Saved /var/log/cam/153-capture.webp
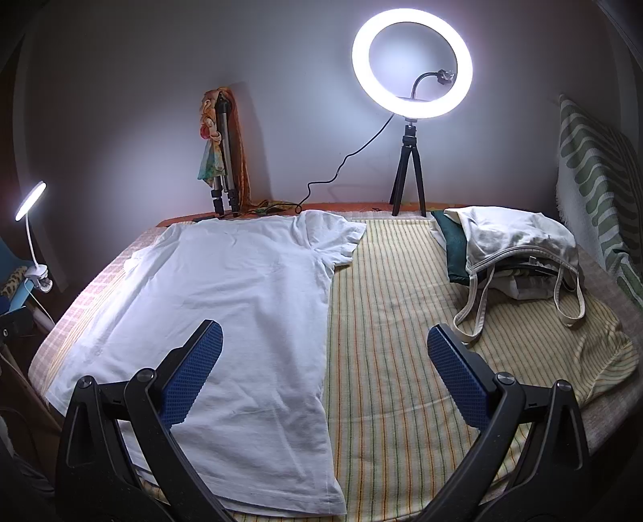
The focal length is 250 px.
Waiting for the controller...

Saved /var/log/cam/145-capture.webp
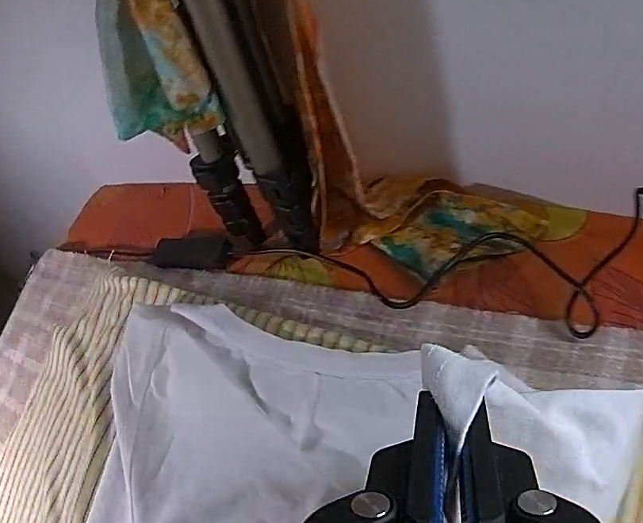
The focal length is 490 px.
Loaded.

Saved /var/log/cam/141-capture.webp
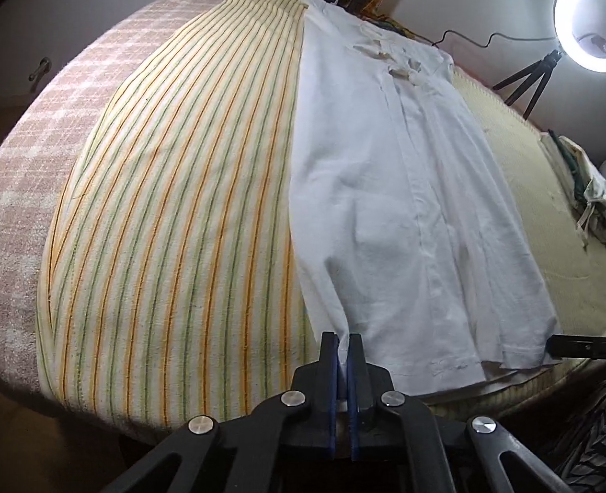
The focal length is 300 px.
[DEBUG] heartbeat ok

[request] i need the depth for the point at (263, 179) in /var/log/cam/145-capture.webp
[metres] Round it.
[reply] About 0.28 m from the camera.
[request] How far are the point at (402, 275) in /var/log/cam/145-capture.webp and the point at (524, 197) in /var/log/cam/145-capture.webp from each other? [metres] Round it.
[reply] About 0.09 m apart.
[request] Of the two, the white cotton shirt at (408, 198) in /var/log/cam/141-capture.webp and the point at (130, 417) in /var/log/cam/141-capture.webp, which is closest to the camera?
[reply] The point at (130, 417) in /var/log/cam/141-capture.webp, I think.
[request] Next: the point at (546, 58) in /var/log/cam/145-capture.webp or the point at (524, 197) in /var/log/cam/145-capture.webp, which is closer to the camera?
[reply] Closer: the point at (546, 58) in /var/log/cam/145-capture.webp
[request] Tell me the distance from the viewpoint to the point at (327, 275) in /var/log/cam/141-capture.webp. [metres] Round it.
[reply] 0.14 m, roughly.
